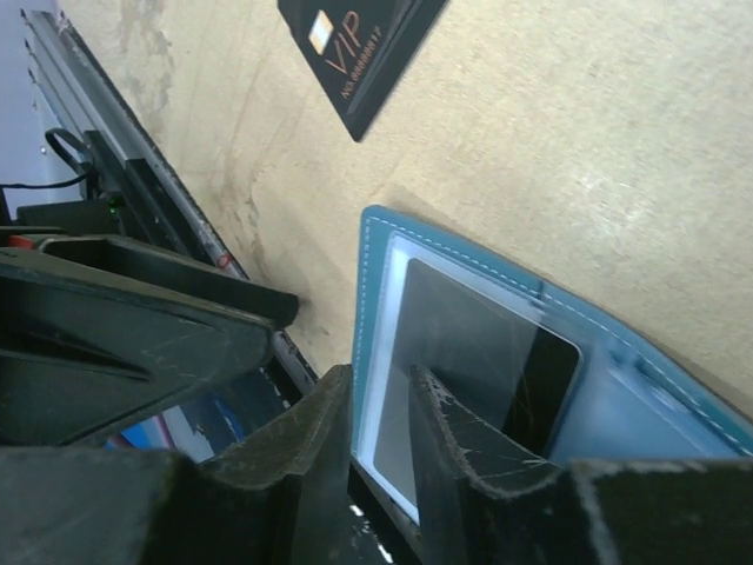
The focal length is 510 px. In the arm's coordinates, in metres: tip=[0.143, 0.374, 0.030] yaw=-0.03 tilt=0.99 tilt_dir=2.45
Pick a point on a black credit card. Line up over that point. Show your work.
Black credit card: pixel (359, 35)
Going straight down, the gripper lands at: (427, 362)
Offset right in the image ≈ -0.027 m
Offset up in the image ≈ 0.096 m
Image right, in the arm's axes = (cos(yaw), sin(yaw)) = (cos(-0.03), sin(-0.03)) = (1.000, -0.030)
Image up, in the arm's axes = (-sin(yaw), cos(yaw)) = (0.030, 1.000)
Move = offset right × image right + offset up × image up = -0.027 × (1.000, -0.030) + 0.096 × (0.030, 1.000) = (-0.024, 0.097) m
New position = tip + move = (0.143, 0.374) + (-0.024, 0.097) = (0.119, 0.471) m
Length of the move = √((-0.024)² + 0.097²) = 0.100 m
Lined up to begin with (within 0.02 m)? 0.100 ≥ 0.02, so no
